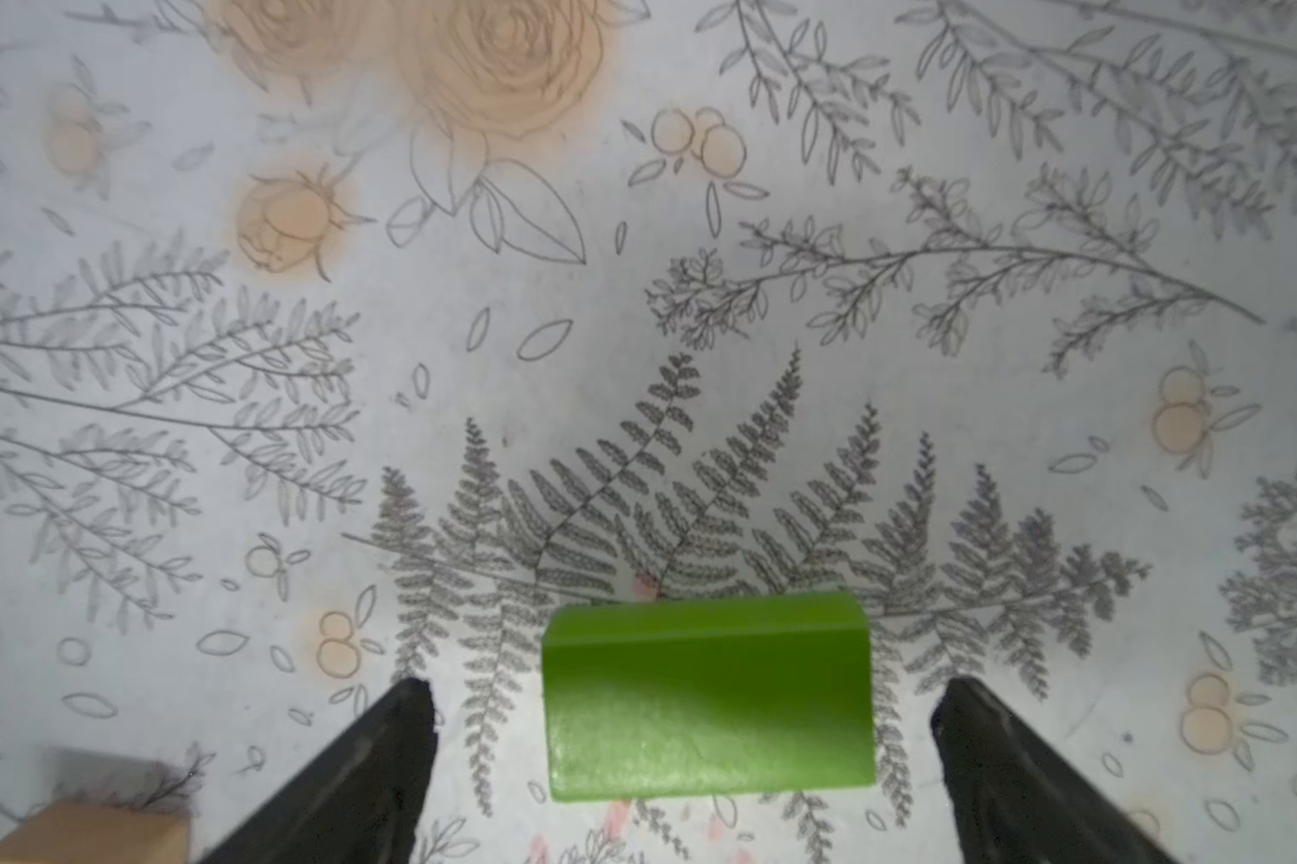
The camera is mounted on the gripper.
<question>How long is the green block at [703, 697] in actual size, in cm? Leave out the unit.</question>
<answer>6.1</answer>
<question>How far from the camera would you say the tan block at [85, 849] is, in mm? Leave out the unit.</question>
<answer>113</answer>
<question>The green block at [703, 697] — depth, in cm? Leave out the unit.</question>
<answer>10.6</answer>
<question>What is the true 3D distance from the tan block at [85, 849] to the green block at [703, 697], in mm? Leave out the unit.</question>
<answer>126</answer>
